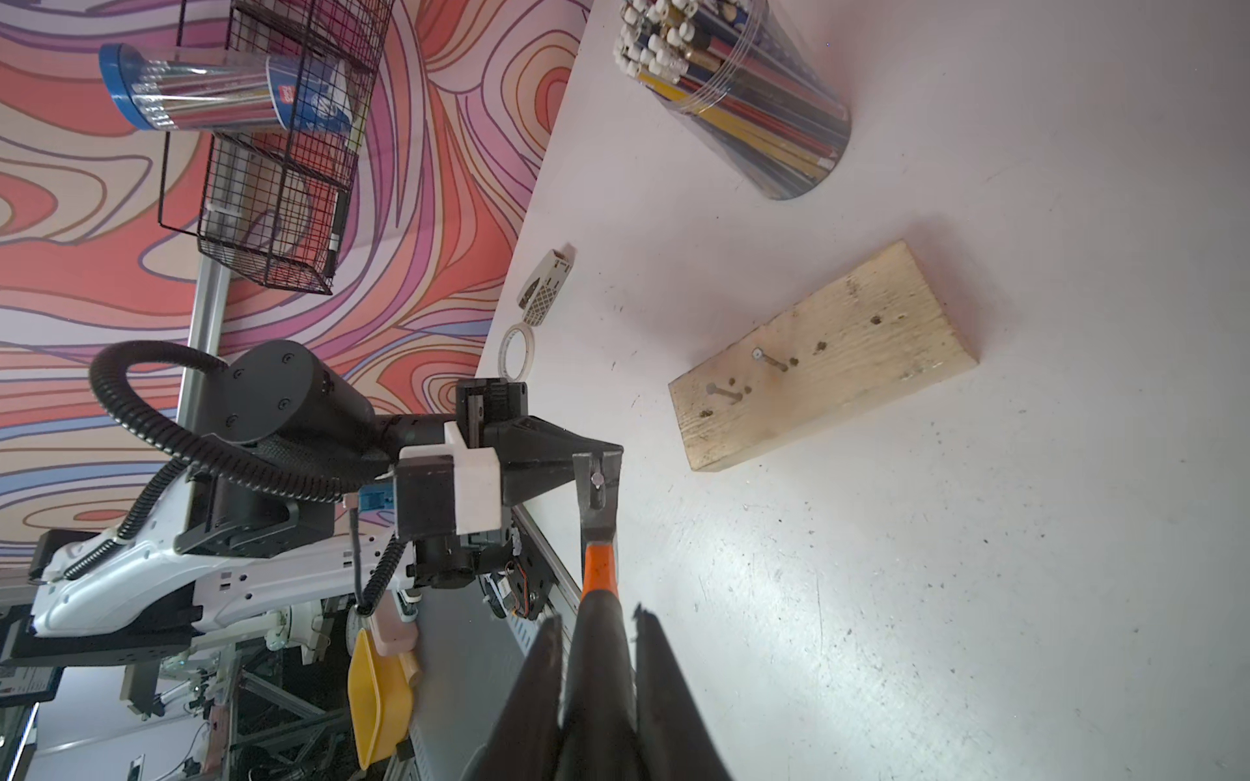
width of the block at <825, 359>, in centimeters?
Something like 8.5 cm.
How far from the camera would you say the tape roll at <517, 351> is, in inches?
Maybe 26.7 in.
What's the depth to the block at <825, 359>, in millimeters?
Maybe 305 mm.
